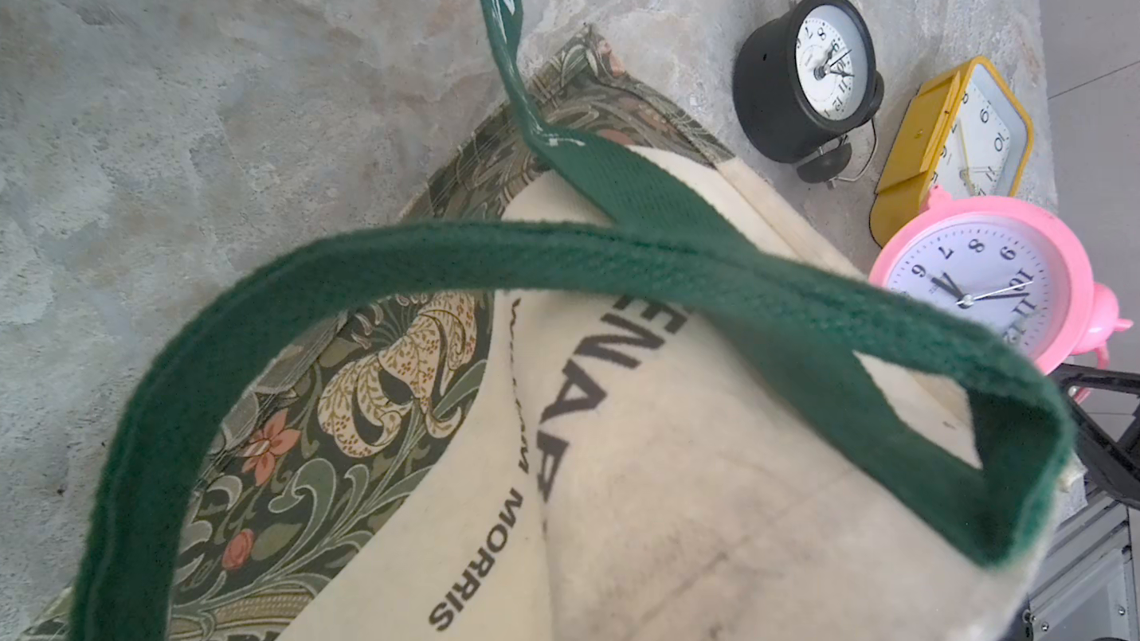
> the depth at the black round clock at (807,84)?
Around 367 millimeters.
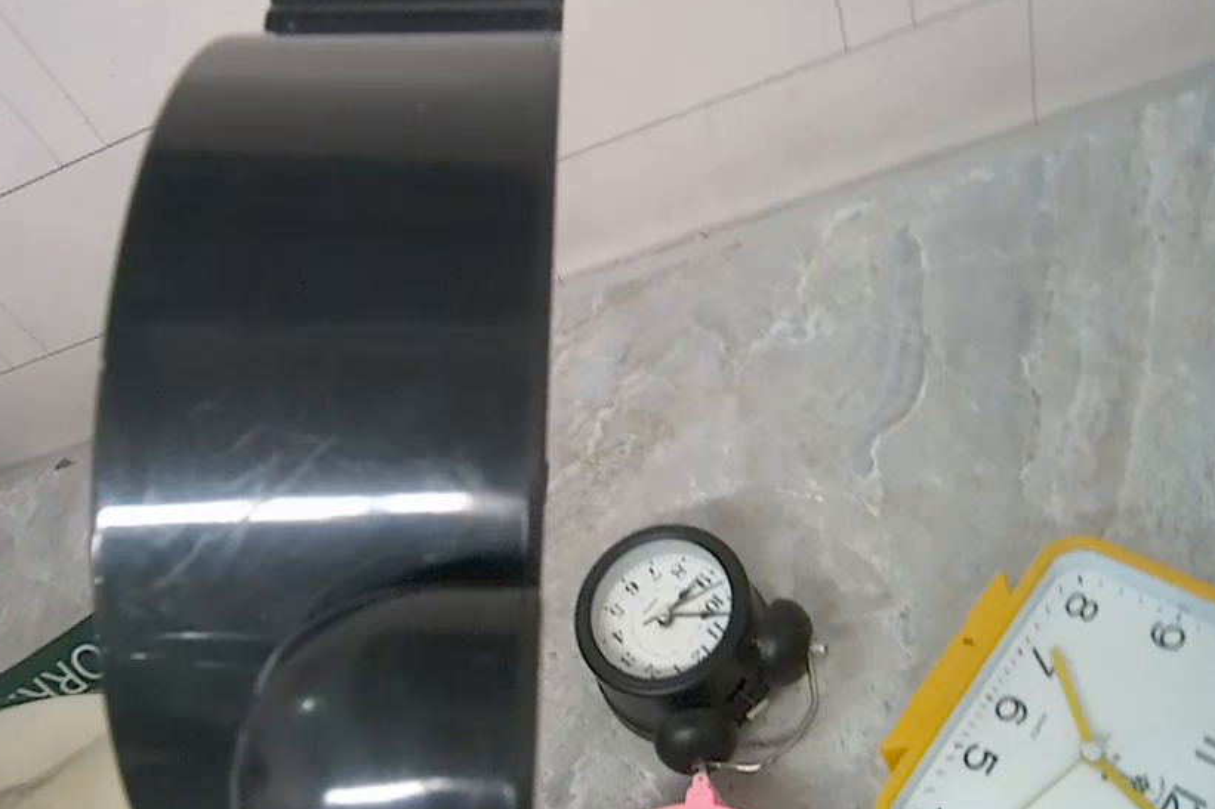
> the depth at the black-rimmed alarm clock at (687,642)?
Around 447 millimeters.
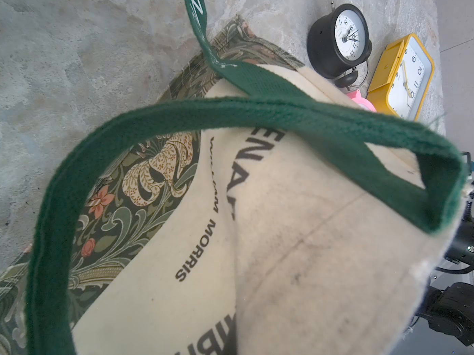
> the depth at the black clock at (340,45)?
Around 362 millimeters.
